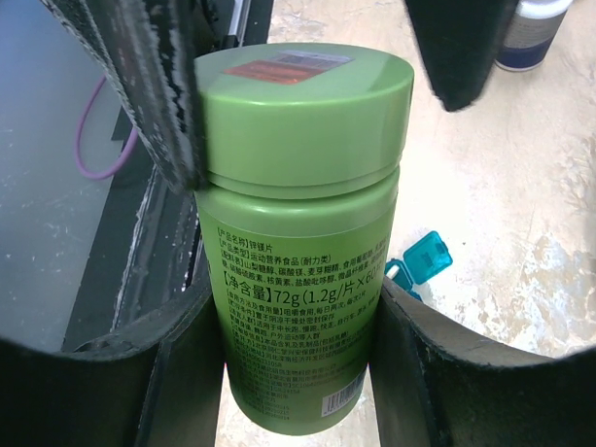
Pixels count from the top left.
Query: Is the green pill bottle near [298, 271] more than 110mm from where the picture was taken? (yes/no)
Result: No
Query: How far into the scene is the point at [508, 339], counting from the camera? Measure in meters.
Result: 0.280m
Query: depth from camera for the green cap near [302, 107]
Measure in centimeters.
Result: 6.0cm
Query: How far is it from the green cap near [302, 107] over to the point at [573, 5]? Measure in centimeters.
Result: 46.8cm
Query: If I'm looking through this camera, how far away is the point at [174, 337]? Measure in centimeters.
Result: 7.9cm
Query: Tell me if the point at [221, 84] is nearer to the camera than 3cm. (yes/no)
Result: No
